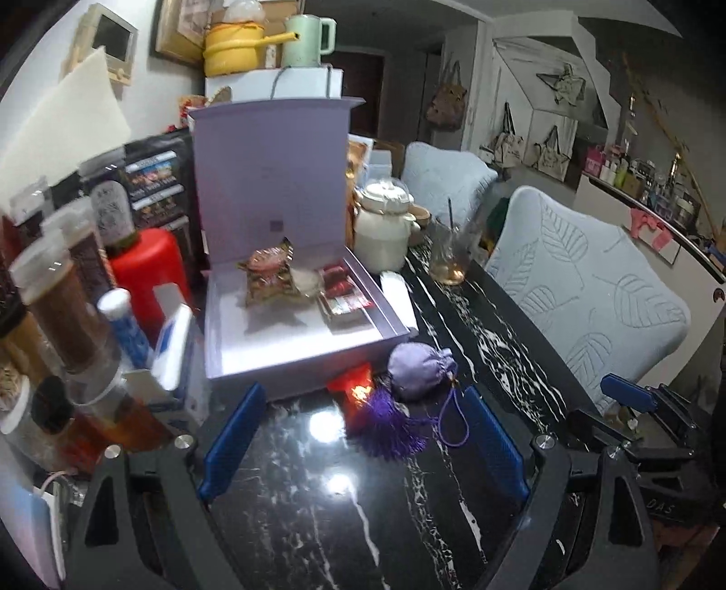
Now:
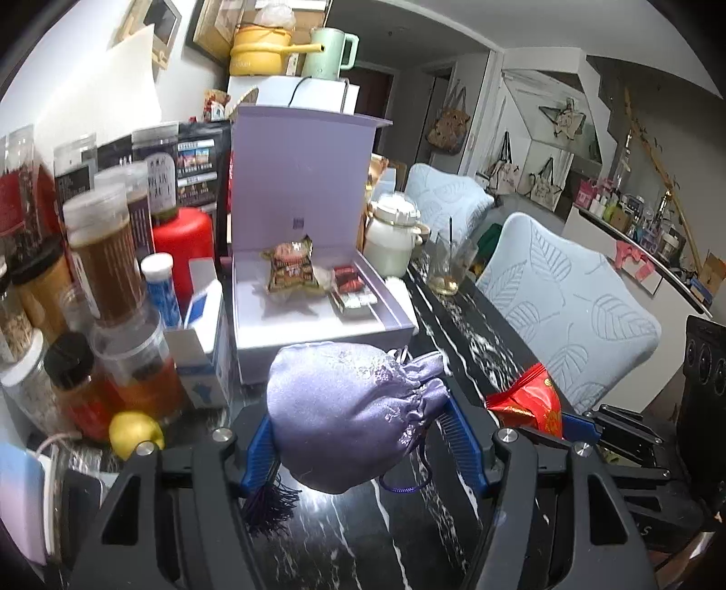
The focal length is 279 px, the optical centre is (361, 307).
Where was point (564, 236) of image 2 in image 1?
[577, 208]
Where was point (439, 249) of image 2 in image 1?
[440, 235]
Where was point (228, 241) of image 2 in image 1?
[206, 252]
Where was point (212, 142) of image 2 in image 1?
[173, 153]
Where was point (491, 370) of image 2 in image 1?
[503, 372]
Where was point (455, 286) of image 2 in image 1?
[460, 275]
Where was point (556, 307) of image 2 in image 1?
[574, 291]
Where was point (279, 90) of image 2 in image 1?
[258, 85]
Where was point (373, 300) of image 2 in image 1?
[364, 303]
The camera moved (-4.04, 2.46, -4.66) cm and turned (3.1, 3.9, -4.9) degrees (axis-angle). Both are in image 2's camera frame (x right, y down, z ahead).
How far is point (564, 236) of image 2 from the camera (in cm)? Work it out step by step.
Same point in image 1: (577, 208)
Lens distortion: too large to triangulate
Estimated depth ≈ 144.3 cm
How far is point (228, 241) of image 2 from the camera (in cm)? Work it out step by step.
Same point in image 1: (206, 252)
Lens distortion: too large to triangulate
Estimated depth ≈ 43.1 cm
